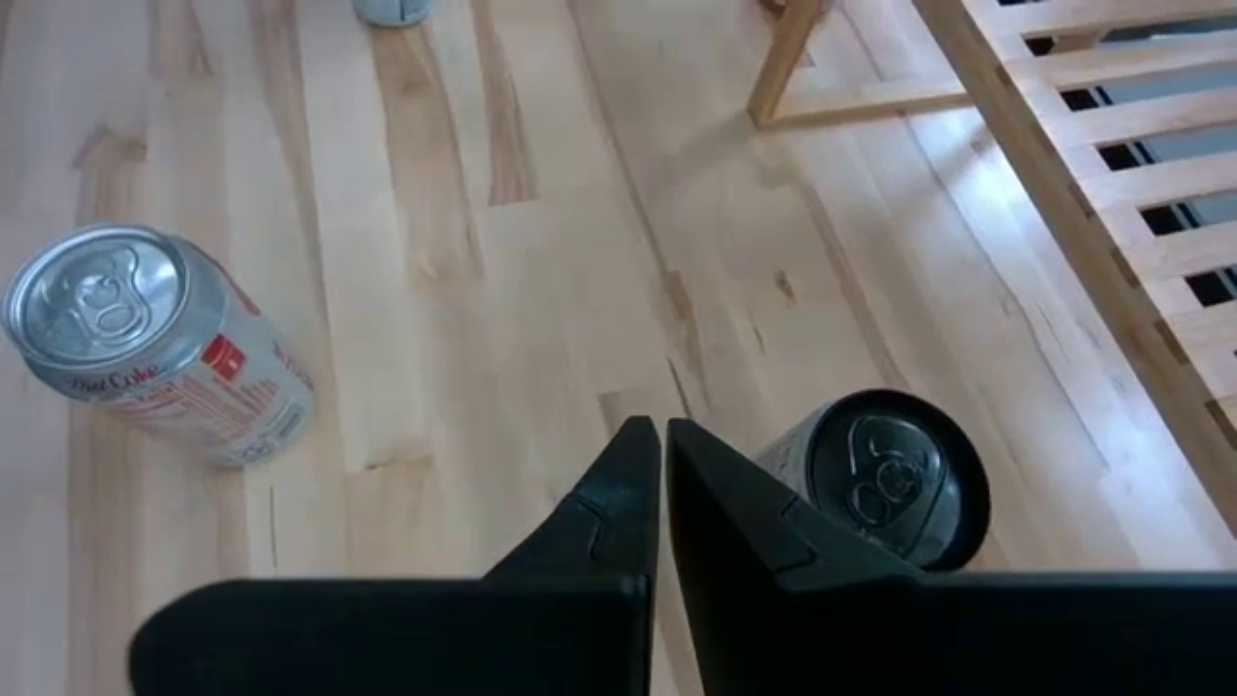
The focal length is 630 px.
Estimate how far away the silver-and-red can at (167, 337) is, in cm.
22.3
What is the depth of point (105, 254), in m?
0.21
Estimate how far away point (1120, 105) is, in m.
0.23
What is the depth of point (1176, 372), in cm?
19.3
